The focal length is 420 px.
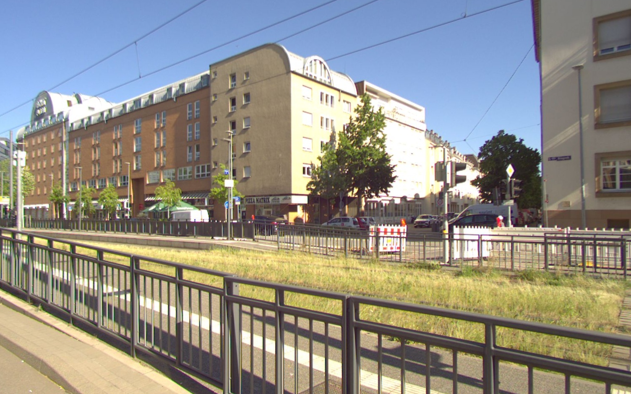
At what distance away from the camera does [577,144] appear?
21.5 metres

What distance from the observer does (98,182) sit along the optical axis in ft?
232

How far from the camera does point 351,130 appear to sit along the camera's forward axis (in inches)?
1847

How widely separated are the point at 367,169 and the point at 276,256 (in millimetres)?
30510

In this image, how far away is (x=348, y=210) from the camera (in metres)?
58.1

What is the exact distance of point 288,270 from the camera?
10389 millimetres

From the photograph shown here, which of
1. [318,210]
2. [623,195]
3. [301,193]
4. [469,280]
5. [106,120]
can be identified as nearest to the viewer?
[469,280]

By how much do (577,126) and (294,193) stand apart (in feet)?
86.6

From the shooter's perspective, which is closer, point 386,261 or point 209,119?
point 386,261

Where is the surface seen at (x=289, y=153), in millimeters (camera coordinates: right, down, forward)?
(-2762, -4324, 43028)

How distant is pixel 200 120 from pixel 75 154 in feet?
127

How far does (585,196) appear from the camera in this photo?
831 inches

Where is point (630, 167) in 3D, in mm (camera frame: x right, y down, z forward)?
(16951, -1544, 24355)

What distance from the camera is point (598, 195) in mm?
20953

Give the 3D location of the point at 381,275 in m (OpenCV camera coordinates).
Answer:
(1.58, 1.84, 10.27)

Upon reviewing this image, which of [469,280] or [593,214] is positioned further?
[593,214]

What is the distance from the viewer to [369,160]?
146 ft

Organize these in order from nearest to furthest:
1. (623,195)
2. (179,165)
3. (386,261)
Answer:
(386,261) < (623,195) < (179,165)

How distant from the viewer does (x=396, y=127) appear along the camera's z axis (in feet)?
214

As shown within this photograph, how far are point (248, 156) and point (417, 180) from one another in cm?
3394

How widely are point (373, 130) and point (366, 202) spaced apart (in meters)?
13.9

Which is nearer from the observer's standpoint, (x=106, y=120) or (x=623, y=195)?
(x=623, y=195)

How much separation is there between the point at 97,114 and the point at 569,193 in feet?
241
